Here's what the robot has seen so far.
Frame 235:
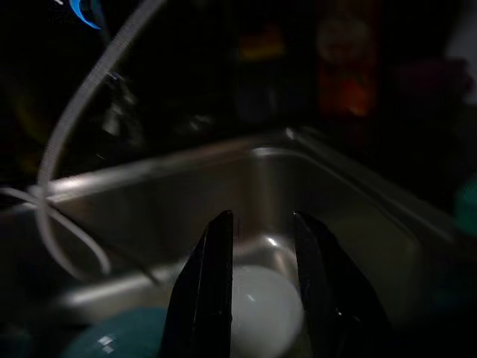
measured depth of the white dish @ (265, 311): 0.398 m
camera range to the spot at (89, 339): 0.393 m
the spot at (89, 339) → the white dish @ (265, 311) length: 0.235 m
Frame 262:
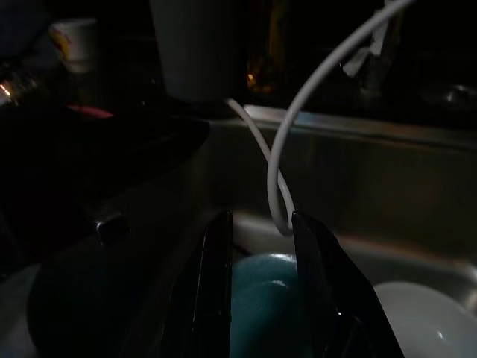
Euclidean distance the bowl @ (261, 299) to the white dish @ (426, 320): 0.195 m
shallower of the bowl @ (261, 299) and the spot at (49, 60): The bowl @ (261, 299)
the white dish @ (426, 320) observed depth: 0.351 m
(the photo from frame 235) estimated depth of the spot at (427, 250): 0.252 m
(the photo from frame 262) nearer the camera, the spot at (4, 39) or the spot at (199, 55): The spot at (199, 55)
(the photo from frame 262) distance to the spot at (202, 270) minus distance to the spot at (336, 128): -0.323 m
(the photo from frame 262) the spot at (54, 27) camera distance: 0.495 m
